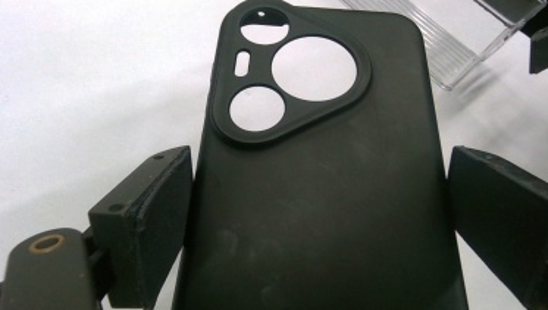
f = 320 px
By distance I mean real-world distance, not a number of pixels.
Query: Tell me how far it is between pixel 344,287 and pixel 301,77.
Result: around 19.5 centimetres
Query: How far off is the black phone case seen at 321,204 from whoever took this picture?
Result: around 8.3 centimetres
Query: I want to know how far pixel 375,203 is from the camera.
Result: around 8.2 centimetres
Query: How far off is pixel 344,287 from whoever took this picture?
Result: around 7.6 centimetres
